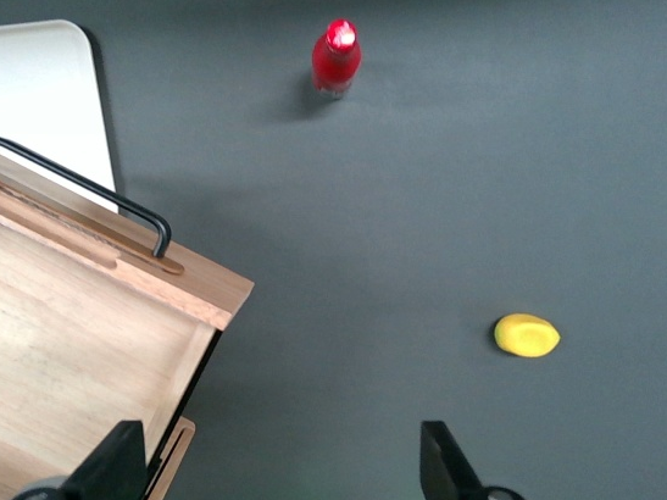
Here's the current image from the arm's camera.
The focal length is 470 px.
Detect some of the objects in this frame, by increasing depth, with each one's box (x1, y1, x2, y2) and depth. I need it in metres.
red bottle: [312, 20, 361, 99], 0.443 m
yellow lemon: [494, 313, 561, 357], 0.621 m

